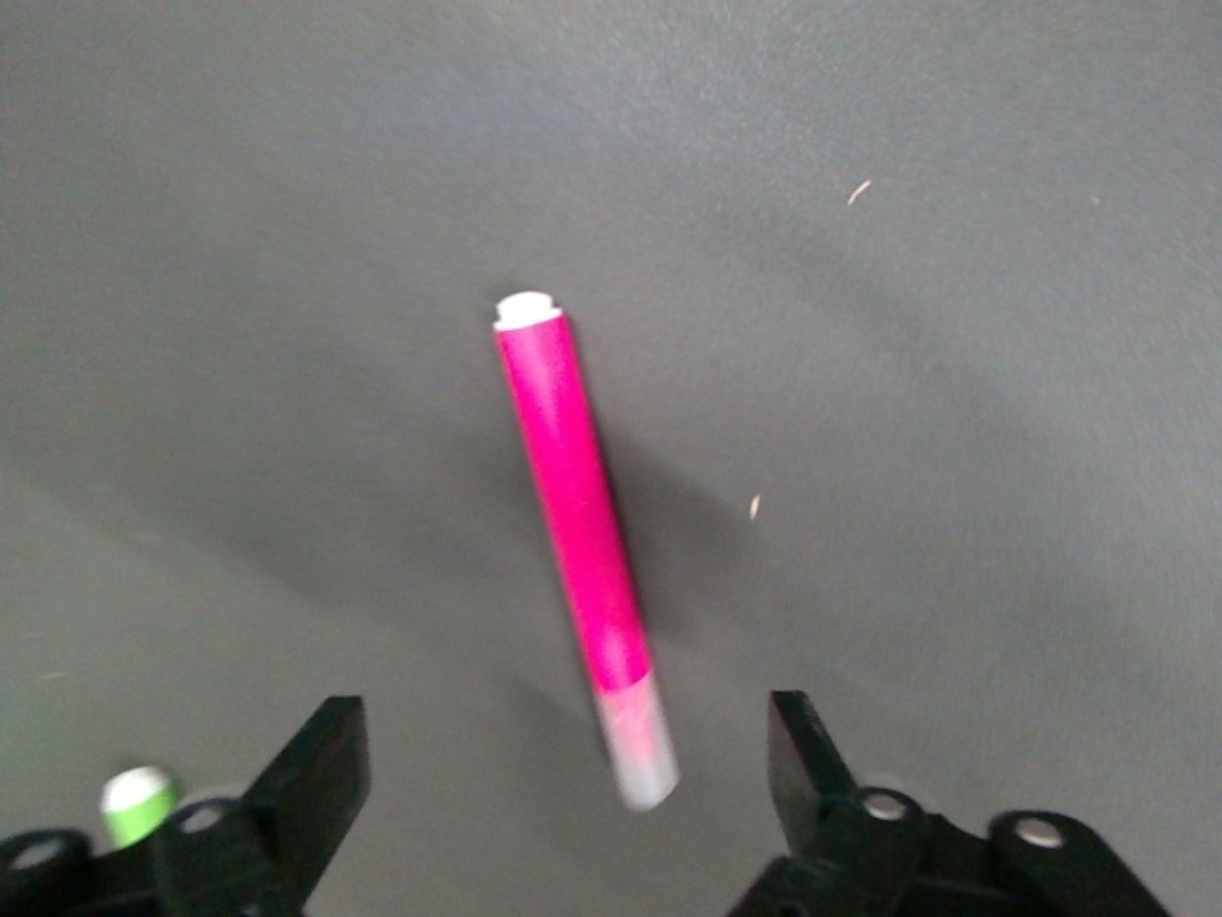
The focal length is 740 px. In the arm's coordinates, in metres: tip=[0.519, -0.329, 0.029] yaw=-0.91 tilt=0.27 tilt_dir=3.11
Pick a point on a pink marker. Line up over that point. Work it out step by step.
Pink marker: at (579, 539)
Spot straight below the gripper: (591, 687)
Error right in the image: about -0.002 m
Error up in the image: about 0.040 m
Image right, in the arm's axes = (cos(yaw), sin(yaw)) = (cos(-0.91), sin(-0.91)) = (0.614, -0.790)
Image up, in the arm's axes = (-sin(yaw), cos(yaw)) = (0.790, 0.614)
Move = error right * image right + error up * image up = -0.002 * (0.614, -0.790) + 0.040 * (0.790, 0.614) = (0.030, 0.026) m
New position = tip + move = (0.519, -0.329) + (0.030, 0.026) = (0.549, -0.303) m
Distance to move = sqrt(0.030^2 + 0.026^2) = 0.040 m
Lined up already (within 0.02 m)? 0.040 >= 0.02, so no
